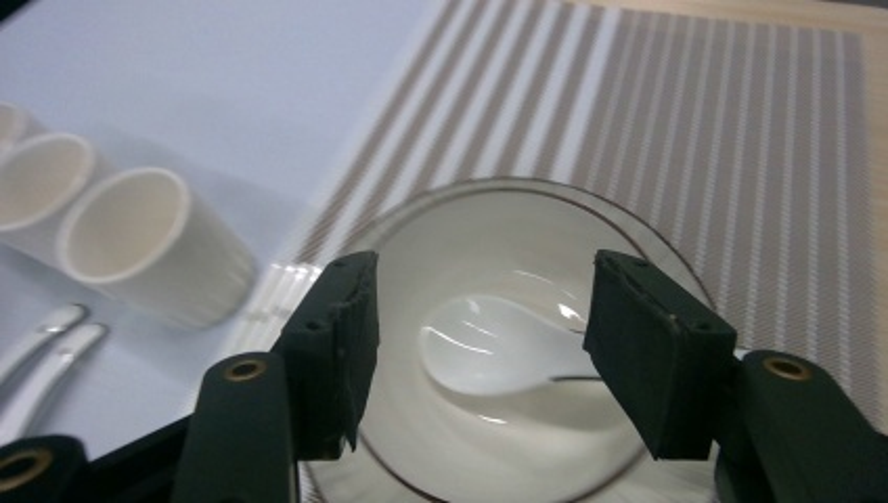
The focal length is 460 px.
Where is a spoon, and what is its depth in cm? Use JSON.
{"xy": [497, 351], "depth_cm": 18.8}
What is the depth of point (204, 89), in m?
0.361
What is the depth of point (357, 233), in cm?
27.2
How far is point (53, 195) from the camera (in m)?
0.262
